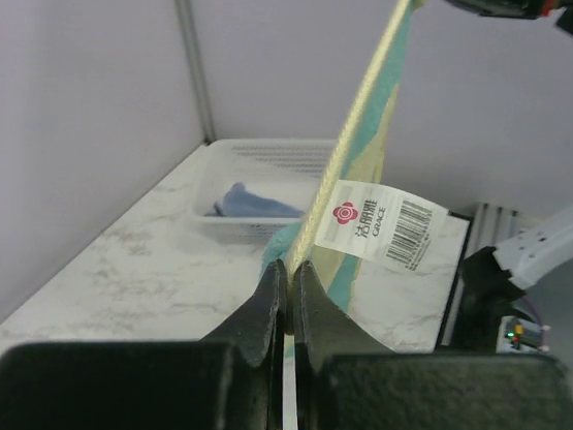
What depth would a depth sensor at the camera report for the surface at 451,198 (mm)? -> 919
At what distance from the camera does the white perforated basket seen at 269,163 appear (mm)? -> 967
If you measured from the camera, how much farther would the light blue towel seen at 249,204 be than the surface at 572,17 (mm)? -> 432
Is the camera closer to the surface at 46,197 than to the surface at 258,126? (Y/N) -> Y.
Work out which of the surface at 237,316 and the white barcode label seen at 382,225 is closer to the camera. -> surface at 237,316
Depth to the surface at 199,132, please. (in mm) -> 1117
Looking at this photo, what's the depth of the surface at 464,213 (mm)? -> 926
